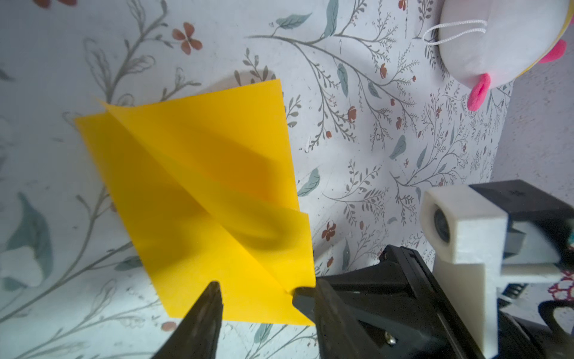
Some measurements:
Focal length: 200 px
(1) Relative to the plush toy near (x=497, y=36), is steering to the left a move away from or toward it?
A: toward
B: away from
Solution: B: away from
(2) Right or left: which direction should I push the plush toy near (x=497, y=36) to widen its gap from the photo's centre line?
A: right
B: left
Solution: A: right
